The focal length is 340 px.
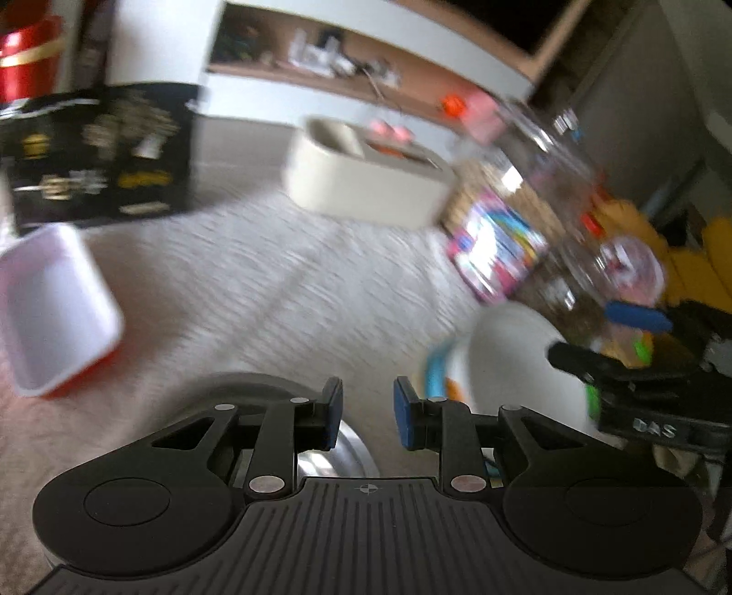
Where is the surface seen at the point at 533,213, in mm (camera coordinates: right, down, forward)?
(267, -143, 491)

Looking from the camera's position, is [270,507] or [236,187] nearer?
[270,507]

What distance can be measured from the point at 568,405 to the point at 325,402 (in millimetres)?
252

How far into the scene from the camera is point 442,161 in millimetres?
508

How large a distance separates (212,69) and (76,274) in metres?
1.361

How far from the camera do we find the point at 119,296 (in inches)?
10.51

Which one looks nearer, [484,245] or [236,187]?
[236,187]

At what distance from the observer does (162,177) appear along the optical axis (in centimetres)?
30.8

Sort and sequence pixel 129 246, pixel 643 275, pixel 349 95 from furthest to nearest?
pixel 349 95
pixel 643 275
pixel 129 246

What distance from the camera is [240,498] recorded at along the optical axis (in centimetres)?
5.6

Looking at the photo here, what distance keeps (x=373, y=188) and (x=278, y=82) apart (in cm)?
126.1

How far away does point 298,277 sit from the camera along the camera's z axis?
1.235 feet

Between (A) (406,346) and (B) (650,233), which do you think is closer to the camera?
(A) (406,346)

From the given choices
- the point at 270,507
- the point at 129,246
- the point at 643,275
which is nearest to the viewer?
the point at 270,507

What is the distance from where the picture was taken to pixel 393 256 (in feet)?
1.543

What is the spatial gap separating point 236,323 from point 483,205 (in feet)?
1.240

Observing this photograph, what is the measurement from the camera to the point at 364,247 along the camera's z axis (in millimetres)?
459

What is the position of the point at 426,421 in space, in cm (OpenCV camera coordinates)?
(1.8, 3.7, 10.0)

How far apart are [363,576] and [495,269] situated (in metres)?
0.491

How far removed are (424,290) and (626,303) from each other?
0.272m

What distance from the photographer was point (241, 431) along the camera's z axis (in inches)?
3.43

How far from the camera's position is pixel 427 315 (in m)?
0.426

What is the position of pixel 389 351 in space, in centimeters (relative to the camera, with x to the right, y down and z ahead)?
(2.4, 5.3, 36.6)
